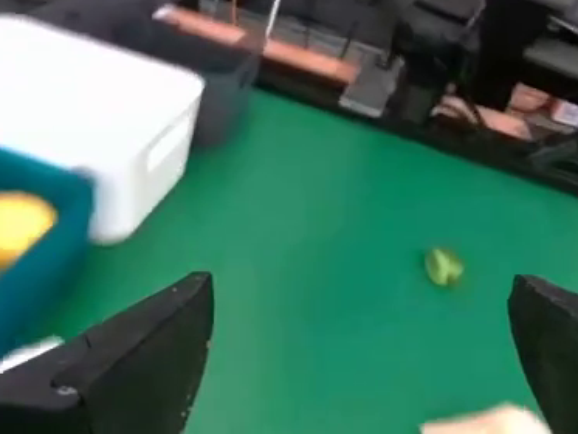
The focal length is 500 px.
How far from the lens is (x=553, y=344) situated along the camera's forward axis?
3.34 inches

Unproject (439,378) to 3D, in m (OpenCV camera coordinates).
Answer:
(0.100, 0.108, 0.331)

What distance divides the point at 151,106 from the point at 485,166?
369 mm

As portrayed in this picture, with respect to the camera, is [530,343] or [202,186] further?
[202,186]

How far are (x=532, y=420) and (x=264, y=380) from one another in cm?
15.6

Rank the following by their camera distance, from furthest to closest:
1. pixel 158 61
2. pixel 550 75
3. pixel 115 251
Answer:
pixel 550 75, pixel 158 61, pixel 115 251

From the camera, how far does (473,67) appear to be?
0.523 metres

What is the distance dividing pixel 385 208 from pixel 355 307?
0.130 m

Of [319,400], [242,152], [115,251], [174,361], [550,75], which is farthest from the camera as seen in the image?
[550,75]

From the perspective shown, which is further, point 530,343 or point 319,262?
point 319,262

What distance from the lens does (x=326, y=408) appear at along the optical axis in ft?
0.987

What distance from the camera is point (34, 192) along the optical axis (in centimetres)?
33.2

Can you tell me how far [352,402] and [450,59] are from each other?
1.202 feet

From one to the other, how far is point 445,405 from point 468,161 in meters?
0.321

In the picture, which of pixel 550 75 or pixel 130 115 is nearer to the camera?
pixel 130 115

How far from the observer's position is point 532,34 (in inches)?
28.25

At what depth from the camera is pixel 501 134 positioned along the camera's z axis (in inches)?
23.17

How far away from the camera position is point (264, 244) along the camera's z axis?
1.302 feet

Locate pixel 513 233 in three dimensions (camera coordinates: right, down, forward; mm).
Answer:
(215, 15, 471)

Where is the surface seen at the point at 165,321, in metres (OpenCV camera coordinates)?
(-0.021, 0.018, 0.085)

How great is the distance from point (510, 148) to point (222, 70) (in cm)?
33.8

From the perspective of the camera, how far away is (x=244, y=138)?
0.509 meters

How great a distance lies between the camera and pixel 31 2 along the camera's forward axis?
2547 mm
